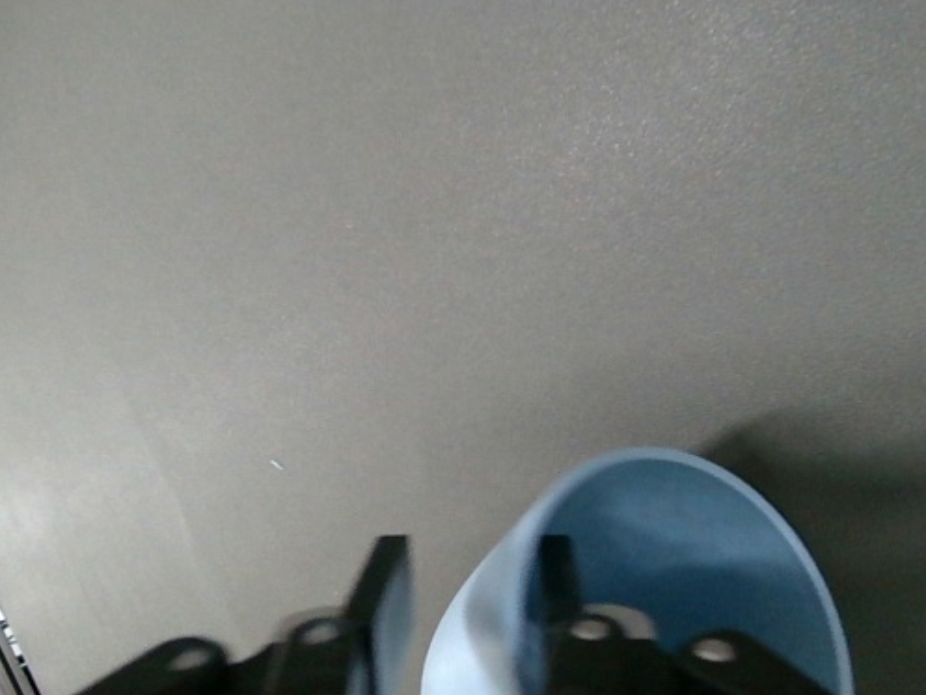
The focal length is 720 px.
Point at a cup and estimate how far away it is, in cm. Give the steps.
Position in the image: (699, 552)
Opposite edges: (433, 639), (813, 562)
Size in pixels = sqrt((813 - 433)**2 + (639 - 562)**2) = 388 px
Real size ~ 9.2 cm
Depth = focal length * real size / size in pixels = 720 * 9.2 / 388 = 17.1 cm
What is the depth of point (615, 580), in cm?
18.1
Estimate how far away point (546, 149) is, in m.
0.19
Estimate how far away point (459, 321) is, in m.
0.23
